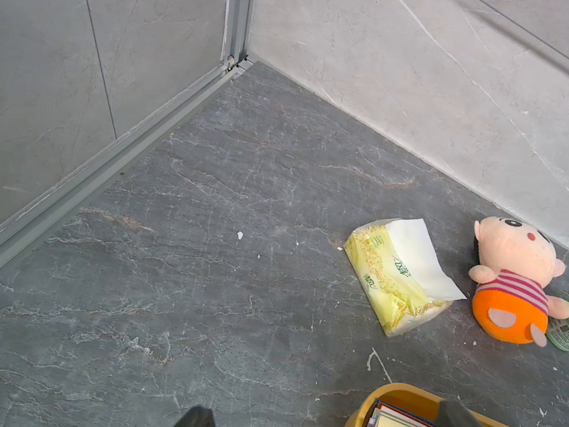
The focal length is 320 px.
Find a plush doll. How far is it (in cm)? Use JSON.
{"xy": [519, 265], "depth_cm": 42.0}
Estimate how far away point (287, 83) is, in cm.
56.9
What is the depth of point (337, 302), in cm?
38.1
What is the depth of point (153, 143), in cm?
40.9
